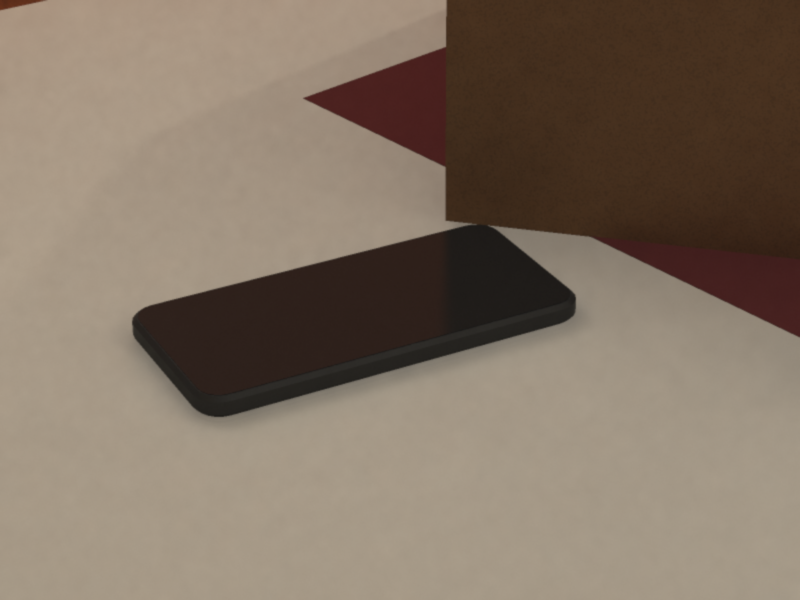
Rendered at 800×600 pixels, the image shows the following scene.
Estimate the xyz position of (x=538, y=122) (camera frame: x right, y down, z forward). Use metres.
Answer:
(0.051, -0.065, 0.825)

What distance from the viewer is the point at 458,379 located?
753mm

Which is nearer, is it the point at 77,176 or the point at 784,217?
the point at 784,217

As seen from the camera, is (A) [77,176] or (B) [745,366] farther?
(A) [77,176]

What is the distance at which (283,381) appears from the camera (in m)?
0.738

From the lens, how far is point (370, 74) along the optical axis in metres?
0.974

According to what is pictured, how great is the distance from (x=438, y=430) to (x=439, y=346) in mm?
45

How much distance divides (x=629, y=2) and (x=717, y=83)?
0.043 meters

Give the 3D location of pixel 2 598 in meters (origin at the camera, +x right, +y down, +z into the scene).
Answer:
(-0.115, 0.086, 0.649)

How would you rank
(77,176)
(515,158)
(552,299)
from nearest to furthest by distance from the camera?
(552,299) → (515,158) → (77,176)

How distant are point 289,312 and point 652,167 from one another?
0.148 meters

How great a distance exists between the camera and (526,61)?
2.671 ft

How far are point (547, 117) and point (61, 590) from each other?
0.275 meters

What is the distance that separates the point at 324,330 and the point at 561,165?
123 millimetres

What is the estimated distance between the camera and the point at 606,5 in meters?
0.796

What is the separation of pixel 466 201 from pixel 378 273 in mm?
64

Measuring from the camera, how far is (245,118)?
3.072 ft

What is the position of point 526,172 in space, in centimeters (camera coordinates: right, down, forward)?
(4.7, -4.8, 83.6)

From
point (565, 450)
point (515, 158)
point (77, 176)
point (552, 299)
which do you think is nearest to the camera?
point (565, 450)

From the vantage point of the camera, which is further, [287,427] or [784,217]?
[784,217]

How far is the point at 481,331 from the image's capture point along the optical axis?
768 millimetres

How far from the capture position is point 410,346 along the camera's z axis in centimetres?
75.7

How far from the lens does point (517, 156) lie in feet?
2.734
